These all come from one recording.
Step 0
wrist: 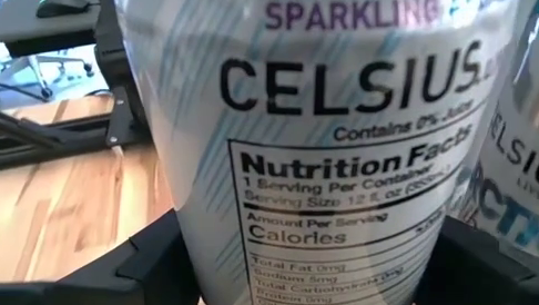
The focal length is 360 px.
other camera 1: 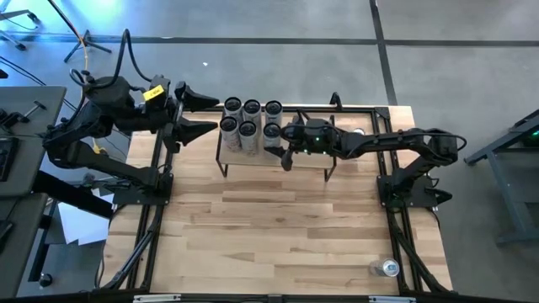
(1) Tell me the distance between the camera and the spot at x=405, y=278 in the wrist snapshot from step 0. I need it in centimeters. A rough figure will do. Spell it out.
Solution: seven centimetres
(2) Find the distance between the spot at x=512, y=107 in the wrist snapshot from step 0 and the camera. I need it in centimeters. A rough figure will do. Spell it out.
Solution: nine centimetres
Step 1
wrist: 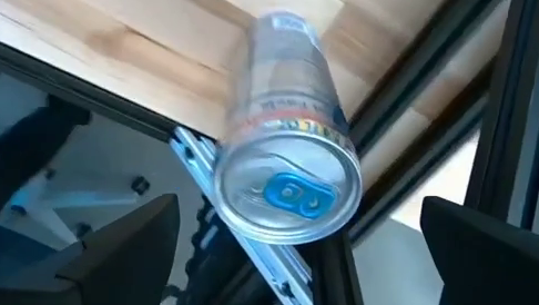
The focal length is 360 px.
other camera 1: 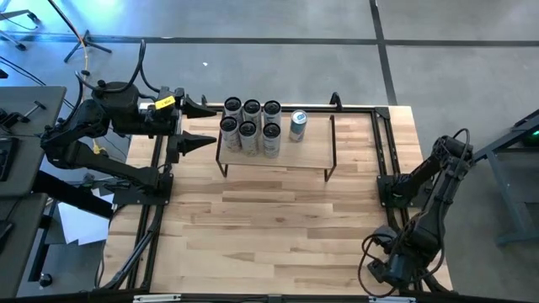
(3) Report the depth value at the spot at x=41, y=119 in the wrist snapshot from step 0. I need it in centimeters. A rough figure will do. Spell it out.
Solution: sixty-one centimetres
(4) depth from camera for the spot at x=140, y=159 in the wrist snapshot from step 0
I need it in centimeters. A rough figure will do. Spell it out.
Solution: fifty-one centimetres
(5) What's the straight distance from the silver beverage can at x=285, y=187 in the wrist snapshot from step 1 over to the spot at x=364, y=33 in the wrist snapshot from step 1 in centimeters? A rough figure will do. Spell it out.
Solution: fourteen centimetres
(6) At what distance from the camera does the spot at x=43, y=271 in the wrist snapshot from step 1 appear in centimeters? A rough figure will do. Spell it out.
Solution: six centimetres
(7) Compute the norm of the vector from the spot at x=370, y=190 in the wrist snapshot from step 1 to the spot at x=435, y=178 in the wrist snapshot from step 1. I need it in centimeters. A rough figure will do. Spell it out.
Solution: five centimetres
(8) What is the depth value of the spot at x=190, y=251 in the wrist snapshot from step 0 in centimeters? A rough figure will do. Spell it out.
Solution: eight centimetres
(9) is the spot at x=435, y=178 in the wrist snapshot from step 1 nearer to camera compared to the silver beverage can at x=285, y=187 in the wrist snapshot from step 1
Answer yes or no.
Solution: no
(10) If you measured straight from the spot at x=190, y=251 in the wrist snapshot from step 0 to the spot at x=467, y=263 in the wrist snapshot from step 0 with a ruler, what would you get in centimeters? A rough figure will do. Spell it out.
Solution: six centimetres
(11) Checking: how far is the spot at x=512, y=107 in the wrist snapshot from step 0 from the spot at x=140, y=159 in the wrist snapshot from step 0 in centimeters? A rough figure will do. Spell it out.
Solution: forty-nine centimetres
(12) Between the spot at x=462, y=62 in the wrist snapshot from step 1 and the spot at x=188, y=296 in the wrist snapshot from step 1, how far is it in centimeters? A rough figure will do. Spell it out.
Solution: thirty-five centimetres
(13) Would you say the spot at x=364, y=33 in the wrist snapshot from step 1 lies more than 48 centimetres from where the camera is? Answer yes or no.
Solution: no
